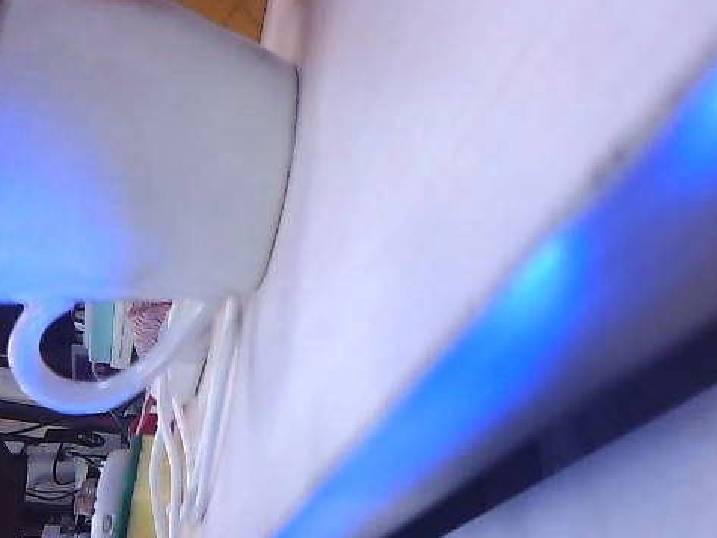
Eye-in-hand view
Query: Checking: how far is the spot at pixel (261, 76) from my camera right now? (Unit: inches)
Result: 7.7 inches
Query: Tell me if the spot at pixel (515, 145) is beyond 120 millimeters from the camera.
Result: no
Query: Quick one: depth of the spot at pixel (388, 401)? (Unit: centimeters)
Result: 8.7 centimeters
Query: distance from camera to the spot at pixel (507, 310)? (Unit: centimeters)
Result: 6.6 centimeters
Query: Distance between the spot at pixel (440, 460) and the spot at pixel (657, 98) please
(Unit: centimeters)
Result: 6.7 centimeters
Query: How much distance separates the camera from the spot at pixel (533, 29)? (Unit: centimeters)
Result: 6.5 centimeters
